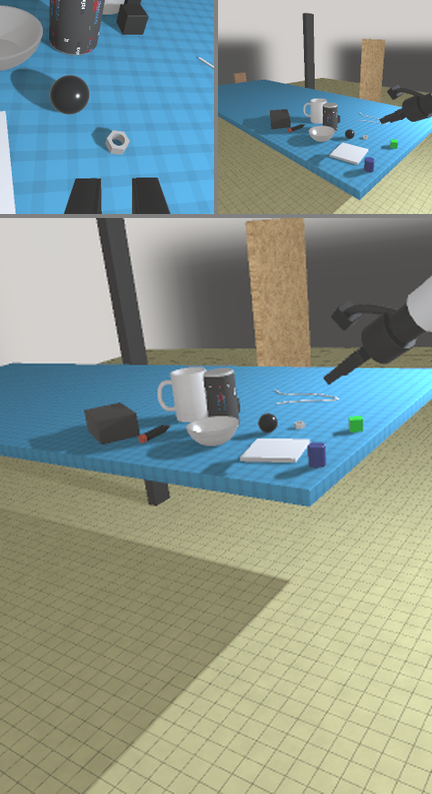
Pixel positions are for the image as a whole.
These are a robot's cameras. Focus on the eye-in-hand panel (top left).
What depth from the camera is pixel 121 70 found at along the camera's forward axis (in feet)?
1.068

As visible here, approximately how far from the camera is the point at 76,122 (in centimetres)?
26.5

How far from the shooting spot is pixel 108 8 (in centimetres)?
40.0

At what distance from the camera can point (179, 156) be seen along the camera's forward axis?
0.851ft

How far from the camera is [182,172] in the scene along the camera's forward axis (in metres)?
0.249

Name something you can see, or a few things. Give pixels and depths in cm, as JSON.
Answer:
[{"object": "block", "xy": [132, 19], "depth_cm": 35.8}, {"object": "ball", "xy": [69, 95], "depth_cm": 24.0}, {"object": "nut", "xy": [119, 137], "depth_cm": 25.6}]

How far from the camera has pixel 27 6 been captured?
1.266 feet

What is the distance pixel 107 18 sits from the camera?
1.314 feet

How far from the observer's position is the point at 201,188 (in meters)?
0.242
